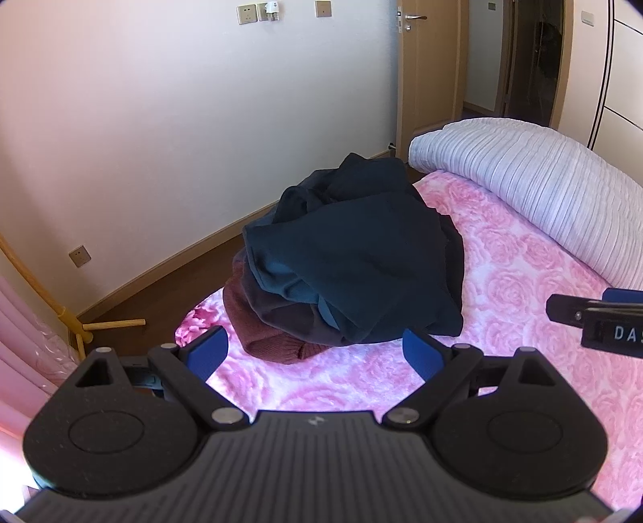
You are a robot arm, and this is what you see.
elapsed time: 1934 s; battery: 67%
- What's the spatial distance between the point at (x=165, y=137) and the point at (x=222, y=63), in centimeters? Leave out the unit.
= 35.8
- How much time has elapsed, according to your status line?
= 1934 s
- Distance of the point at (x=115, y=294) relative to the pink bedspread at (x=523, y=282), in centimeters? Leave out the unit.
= 152.9
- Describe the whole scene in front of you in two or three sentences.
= A pile of dark clothing, with a reddish-brown piece underneath, lies on a bed with a pink rose-patterned cover, next to a striped, light-coloured bundle of bedding. Behind it are a plain pale wall with outlets and switches, a dark floor and an open wooden door. Black gripper parts with blue pads are in the foreground.
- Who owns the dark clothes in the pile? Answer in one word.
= Unknown
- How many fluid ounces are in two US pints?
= 32 fluid ounces
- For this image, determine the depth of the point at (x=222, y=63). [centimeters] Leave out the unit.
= 91.4
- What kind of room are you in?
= A bedroom
